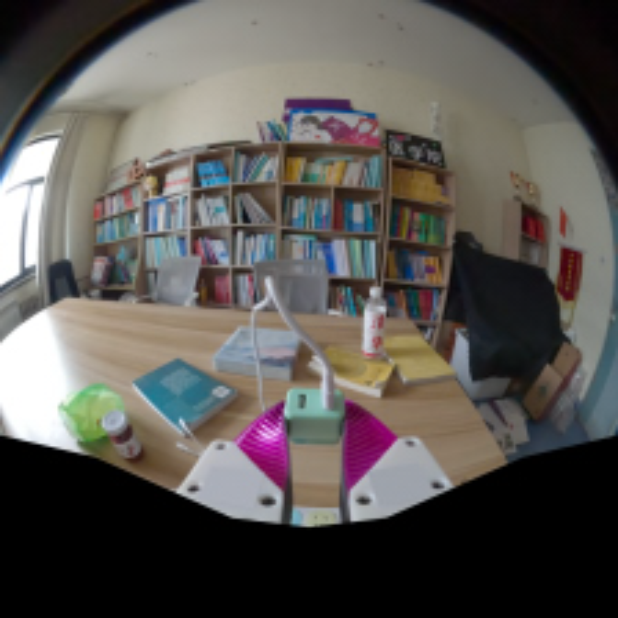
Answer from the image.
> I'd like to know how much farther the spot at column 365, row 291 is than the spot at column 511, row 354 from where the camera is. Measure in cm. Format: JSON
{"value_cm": 74}
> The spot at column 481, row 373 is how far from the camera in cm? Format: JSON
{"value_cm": 129}
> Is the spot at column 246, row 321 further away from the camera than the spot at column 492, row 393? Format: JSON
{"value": false}
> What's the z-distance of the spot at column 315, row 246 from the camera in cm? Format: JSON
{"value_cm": 183}
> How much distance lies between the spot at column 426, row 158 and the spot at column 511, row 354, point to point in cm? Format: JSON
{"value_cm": 167}
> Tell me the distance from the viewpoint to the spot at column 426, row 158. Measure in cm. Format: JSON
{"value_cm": 154}
